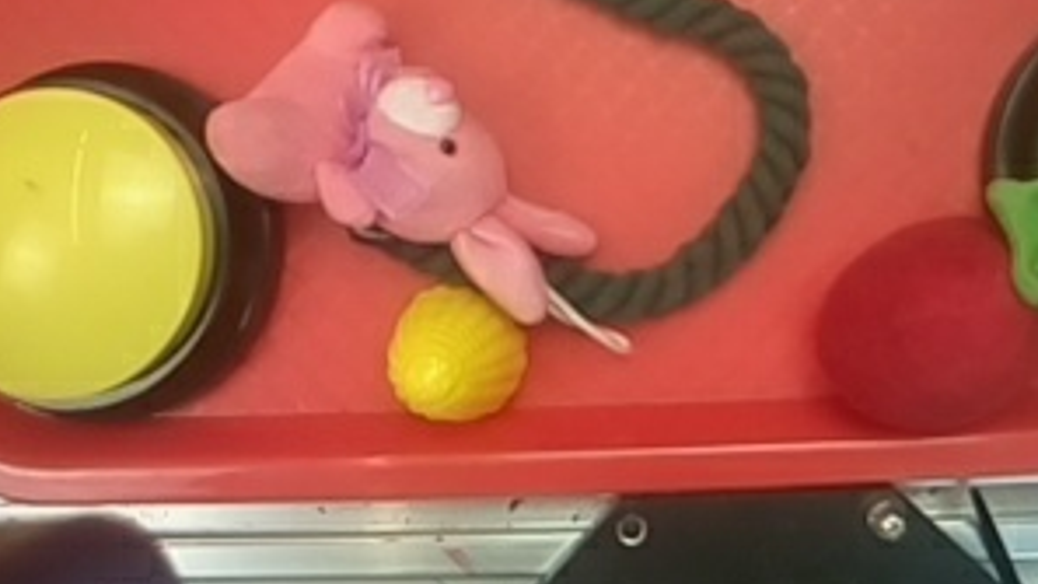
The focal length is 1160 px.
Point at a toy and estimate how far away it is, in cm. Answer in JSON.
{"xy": [456, 358], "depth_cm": 25.8}
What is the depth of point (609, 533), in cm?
27.2
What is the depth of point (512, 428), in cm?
27.8
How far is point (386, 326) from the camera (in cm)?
28.3
